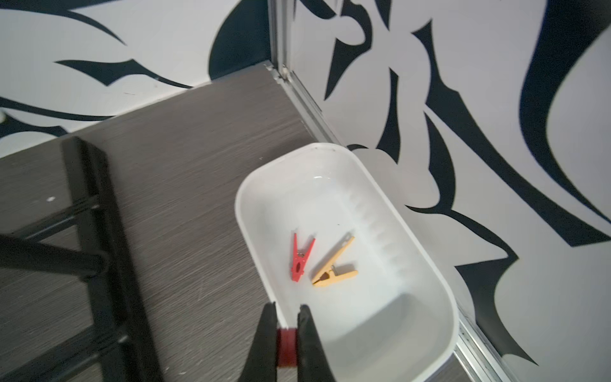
Is the spot at (255,351) at a shallower depth than the spot at (252,61)? Answer yes or no. Yes
I need to know if the spot at (110,180) is closer than 20 cm to the camera. Answer yes or no. No
Of the spot at (343,346) and the spot at (247,123), which sits deeper in the scene? spot at (247,123)
Does the camera see the spot at (199,352) at a greater distance than the spot at (486,147)? Answer yes or no. Yes
If you measured straight from the spot at (247,123) to the spot at (199,352) with a ruler, what would you get? (Unit: centimetres) Just the number. 30.9
